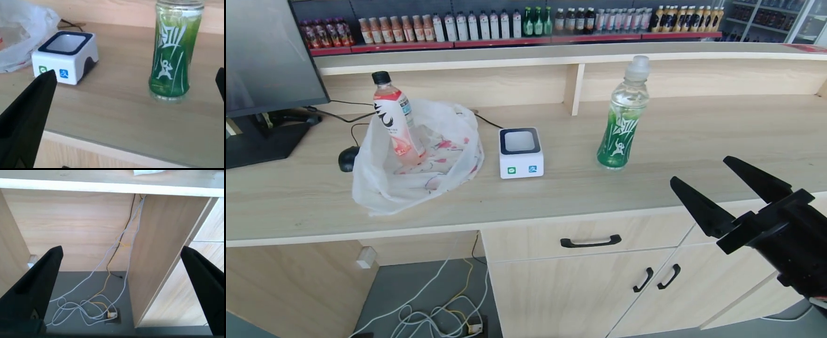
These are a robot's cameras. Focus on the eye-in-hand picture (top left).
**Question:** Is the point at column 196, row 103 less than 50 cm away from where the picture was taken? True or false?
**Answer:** True.

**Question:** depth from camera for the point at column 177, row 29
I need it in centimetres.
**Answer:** Roughly 27.1 cm.

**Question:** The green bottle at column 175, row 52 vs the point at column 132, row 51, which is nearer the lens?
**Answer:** The green bottle at column 175, row 52.

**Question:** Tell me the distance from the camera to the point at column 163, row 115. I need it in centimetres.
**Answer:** Roughly 31.9 cm.

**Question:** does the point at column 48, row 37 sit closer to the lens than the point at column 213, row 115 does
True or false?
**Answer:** False.

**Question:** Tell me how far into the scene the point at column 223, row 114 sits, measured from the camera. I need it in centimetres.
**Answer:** Roughly 31.5 cm.

